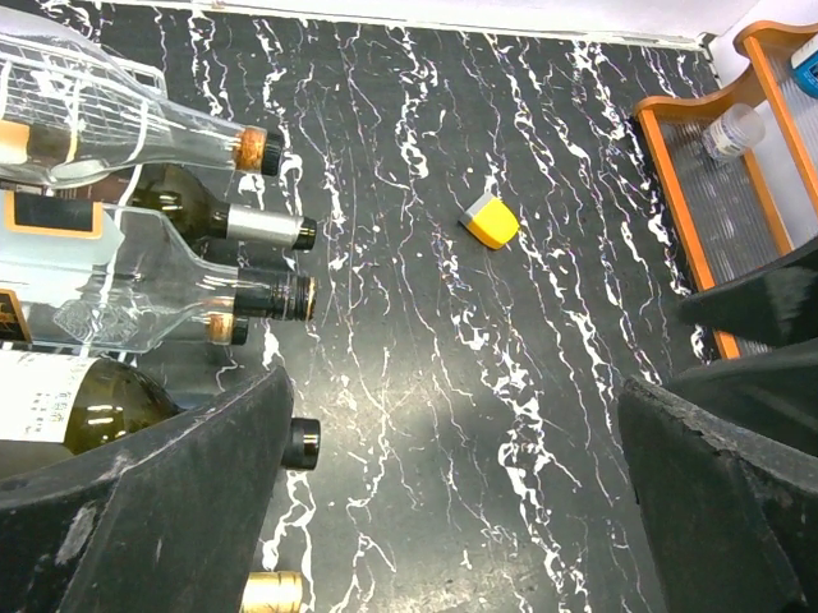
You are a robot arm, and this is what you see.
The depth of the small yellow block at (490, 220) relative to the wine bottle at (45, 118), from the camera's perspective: farther.
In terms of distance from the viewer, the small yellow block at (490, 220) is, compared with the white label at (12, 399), farther.
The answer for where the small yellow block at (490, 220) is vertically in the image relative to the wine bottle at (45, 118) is down.
